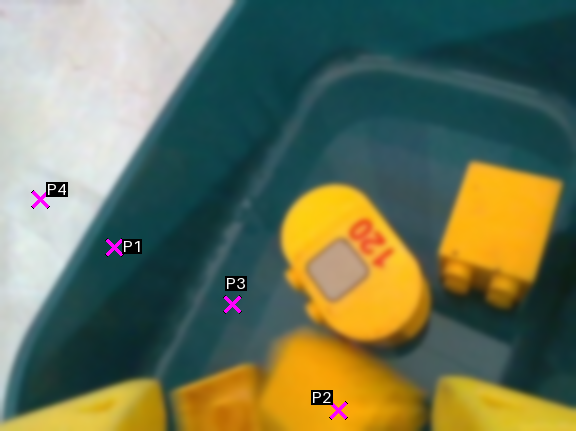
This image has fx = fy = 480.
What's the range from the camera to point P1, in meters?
About 0.181m.
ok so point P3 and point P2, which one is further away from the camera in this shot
Point P3.
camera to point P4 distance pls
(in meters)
About 0.283m.
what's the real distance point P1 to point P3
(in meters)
About 0.061m.
